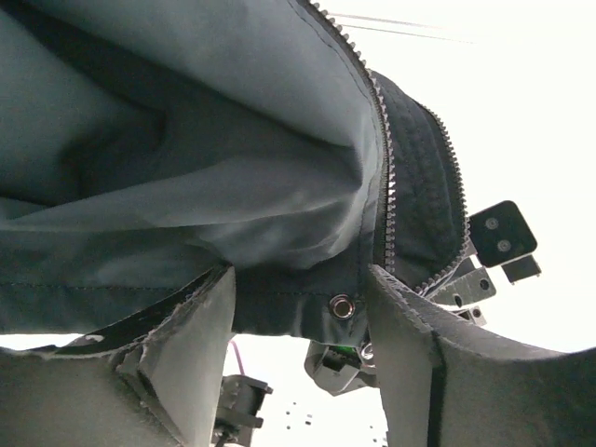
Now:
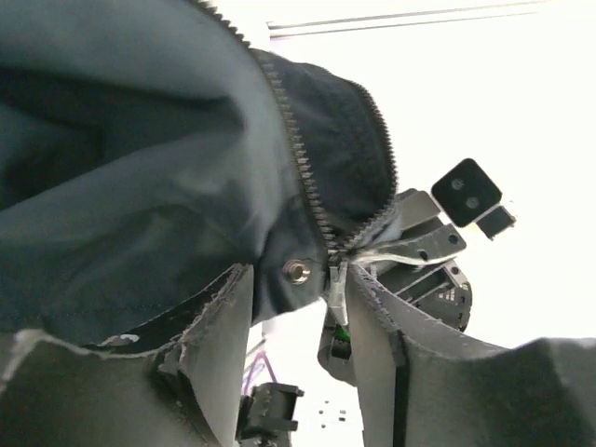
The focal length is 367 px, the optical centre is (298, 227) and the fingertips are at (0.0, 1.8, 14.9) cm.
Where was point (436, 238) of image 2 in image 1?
[469, 282]
